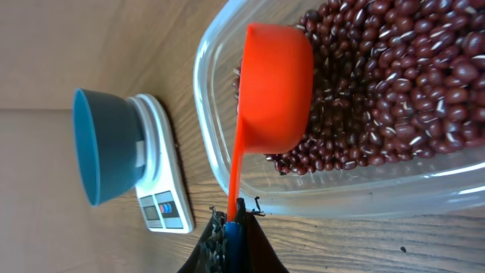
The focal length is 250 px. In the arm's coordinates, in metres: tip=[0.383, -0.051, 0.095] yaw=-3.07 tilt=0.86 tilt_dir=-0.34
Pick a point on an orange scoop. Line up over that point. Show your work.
Orange scoop: at (276, 65)
Where the gripper would land: (351, 176)
Offset right in the image ~ -0.001 m
Offset up in the image ~ 0.062 m
Image right, in the arm's axes = (cos(yaw), sin(yaw)) = (cos(-3.07), sin(-3.07)) = (-0.997, -0.072)
Image up, in the arm's axes = (-sin(yaw), cos(yaw)) = (0.072, -0.997)
Move = offset right * image right + offset up * image up = -0.001 * (-0.997, -0.072) + 0.062 * (0.072, -0.997) = (0.005, -0.062) m
New position = tip + move = (0.383, -0.051) + (0.005, -0.062) = (0.388, -0.113) m
Length of the move = sqrt(0.005**2 + (-0.062)**2) = 0.062 m
Already lined up (within 0.02 m)? 0.062 >= 0.02, so no
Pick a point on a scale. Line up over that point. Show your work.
Scale: at (161, 189)
Where the gripper would land: (351, 176)
Offset right in the image ~ -0.266 m
Offset up in the image ~ -0.077 m
Image right, in the arm's axes = (cos(yaw), sin(yaw)) = (cos(-3.07), sin(-3.07)) = (-0.997, -0.072)
Image up, in the arm's axes = (-sin(yaw), cos(yaw)) = (0.072, -0.997)
Move = offset right * image right + offset up * image up = -0.266 * (-0.997, -0.072) + (-0.077) * (0.072, -0.997) = (0.260, 0.096) m
New position = tip + move = (0.383, -0.051) + (0.260, 0.096) = (0.643, 0.045) m
Length of the move = sqrt(0.260**2 + 0.096**2) = 0.277 m
Already lined up (within 0.02 m)? 0.277 >= 0.02, so no
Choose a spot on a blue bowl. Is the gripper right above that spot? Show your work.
Blue bowl: at (108, 133)
Where the gripper would land: (351, 176)
Offset right in the image ~ -0.256 m
Offset up in the image ~ 0.011 m
Image right, in the arm's axes = (cos(yaw), sin(yaw)) = (cos(-3.07), sin(-3.07)) = (-0.997, -0.072)
Image up, in the arm's axes = (-sin(yaw), cos(yaw)) = (0.072, -0.997)
Move = offset right * image right + offset up * image up = -0.256 * (-0.997, -0.072) + 0.011 * (0.072, -0.997) = (0.256, 0.007) m
New position = tip + move = (0.383, -0.051) + (0.256, 0.007) = (0.639, -0.044) m
Length of the move = sqrt(0.256**2 + 0.007**2) = 0.256 m
Lined up (within 0.02 m)? 0.256 >= 0.02, so no
